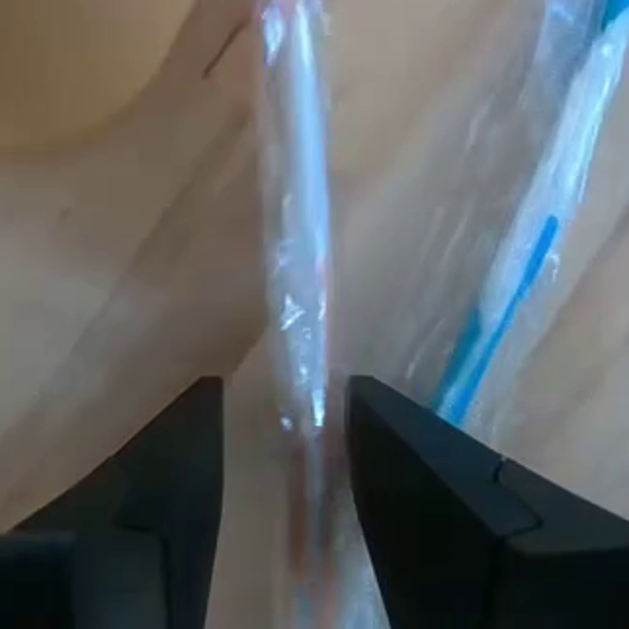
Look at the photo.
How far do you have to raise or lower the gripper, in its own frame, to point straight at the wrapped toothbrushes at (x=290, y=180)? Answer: up by 3.3 cm
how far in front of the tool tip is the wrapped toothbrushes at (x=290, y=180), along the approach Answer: 2.3 cm
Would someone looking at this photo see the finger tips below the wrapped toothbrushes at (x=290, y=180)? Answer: yes
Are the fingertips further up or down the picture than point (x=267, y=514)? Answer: up
